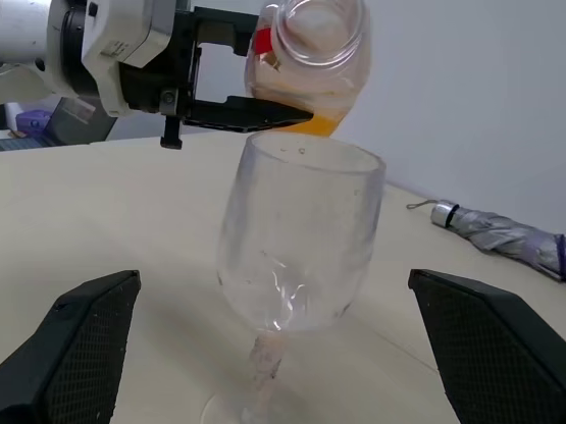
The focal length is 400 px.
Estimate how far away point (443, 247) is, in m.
0.52
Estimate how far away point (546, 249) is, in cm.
47.7
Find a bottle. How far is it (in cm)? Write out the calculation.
Position in the image: (308, 60)
Edge pixels: (246, 68), (369, 68)
Apparent span = 369 - 246 = 123 px
Physical span: about 6.6 cm
Distance from the camera = focal length * physical span / apparent span = 400 * 6.6 / 123 = 21.5 cm
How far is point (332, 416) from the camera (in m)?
0.26
